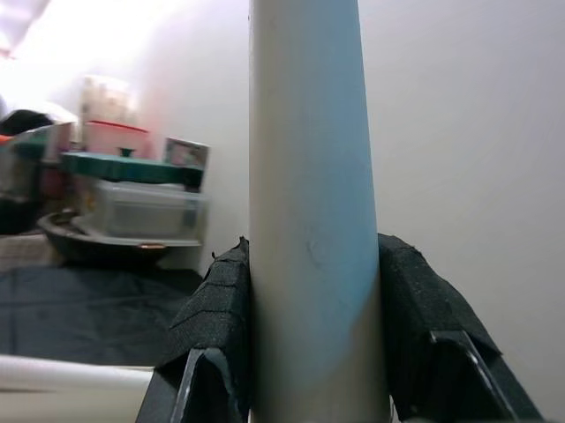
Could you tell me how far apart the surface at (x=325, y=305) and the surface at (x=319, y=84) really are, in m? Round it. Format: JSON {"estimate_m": 0.05}
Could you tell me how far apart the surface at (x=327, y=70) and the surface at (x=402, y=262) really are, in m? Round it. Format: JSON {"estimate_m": 0.05}
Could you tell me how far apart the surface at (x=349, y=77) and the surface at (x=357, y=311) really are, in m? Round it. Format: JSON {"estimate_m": 0.05}
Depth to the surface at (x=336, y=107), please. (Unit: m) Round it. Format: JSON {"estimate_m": 0.08}
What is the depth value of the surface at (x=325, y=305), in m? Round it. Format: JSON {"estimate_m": 0.07}
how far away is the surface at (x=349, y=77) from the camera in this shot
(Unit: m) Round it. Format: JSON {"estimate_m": 0.08}
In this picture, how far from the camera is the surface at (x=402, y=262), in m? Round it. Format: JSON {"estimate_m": 0.08}
